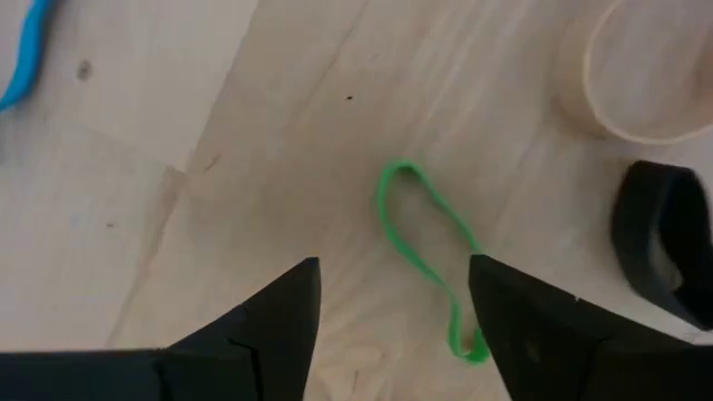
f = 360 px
Give me the range from the camera to pixel (113, 91).
A: 2.2 inches B: 4.1 inches
Answer:
B
From where this photo was taken, how far away is pixel (100, 311)?
A: 4.7 inches B: 2.6 inches
Answer:
A
Work out how far pixel (365, 302) is from the camera's viewpoint.
A: 11.9 inches B: 7.6 inches C: 4.9 inches
Answer:
C
